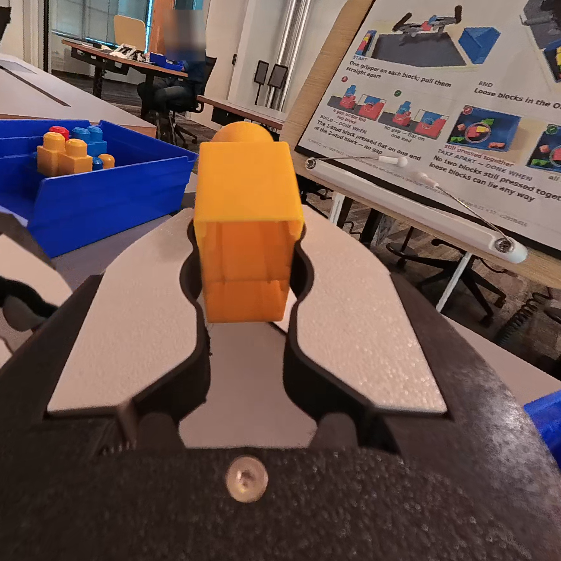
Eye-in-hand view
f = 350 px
(1) Between the spot at pixel (190, 144) and the spot at pixel (368, 223), which is nearer the lens?
a: the spot at pixel (190, 144)
b: the spot at pixel (368, 223)
Solution: b
(2) The spot at pixel (429, 261) is how far from the camera?
a: 402cm
b: 238cm
c: 1146cm
d: 678cm
Solution: b
(3) For the spot at pixel (319, 367) and the spot at pixel (118, 61), whose distance to the camera is larger?
a: the spot at pixel (118, 61)
b: the spot at pixel (319, 367)
Solution: a
